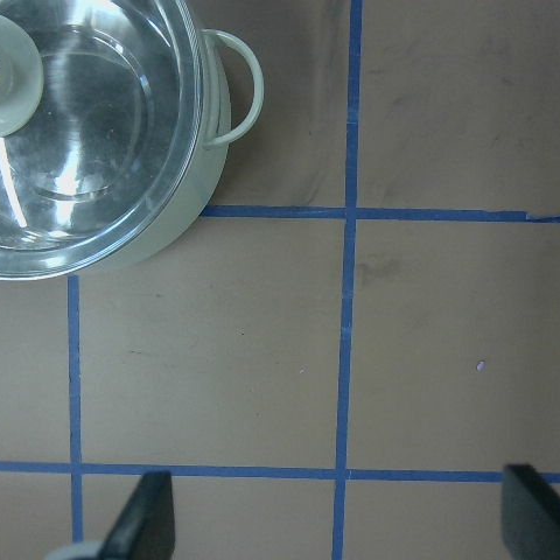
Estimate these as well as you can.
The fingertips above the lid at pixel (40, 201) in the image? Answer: Nope.
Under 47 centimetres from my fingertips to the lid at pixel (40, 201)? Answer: Yep.
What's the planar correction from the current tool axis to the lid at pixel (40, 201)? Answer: 19.4 centimetres left / 9.4 centimetres up.
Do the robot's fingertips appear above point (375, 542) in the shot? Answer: Yep.
